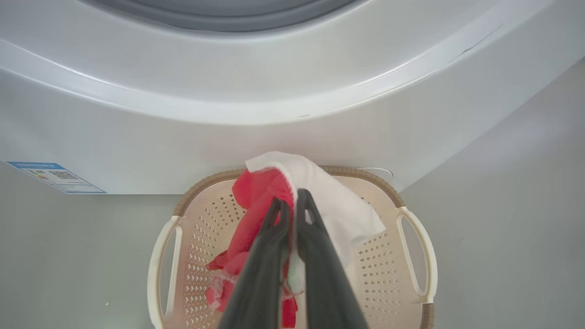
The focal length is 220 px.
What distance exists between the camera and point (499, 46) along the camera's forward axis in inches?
6.13

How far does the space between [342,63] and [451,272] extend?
437mm

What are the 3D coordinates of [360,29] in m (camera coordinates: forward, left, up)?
(0.161, -0.050, 0.095)

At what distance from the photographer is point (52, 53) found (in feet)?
0.510

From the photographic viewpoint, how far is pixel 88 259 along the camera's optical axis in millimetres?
328

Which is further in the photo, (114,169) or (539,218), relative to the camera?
(539,218)

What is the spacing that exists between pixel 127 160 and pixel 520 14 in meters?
0.398

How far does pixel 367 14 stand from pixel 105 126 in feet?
0.836

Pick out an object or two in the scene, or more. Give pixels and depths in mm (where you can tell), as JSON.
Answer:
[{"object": "basket", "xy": [384, 256], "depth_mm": 280}, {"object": "red garment", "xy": [253, 196]}]

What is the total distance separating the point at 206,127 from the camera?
22.5 centimetres

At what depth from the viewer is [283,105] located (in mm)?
218

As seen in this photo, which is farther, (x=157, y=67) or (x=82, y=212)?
(x=82, y=212)

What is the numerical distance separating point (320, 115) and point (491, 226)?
496 millimetres

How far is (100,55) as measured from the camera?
16.3 centimetres

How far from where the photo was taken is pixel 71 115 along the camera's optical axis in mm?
194

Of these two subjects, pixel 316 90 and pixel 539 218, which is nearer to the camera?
pixel 316 90

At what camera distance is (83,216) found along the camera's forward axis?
0.356m

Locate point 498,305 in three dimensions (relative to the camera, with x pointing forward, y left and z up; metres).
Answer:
(0.379, -0.373, -0.267)
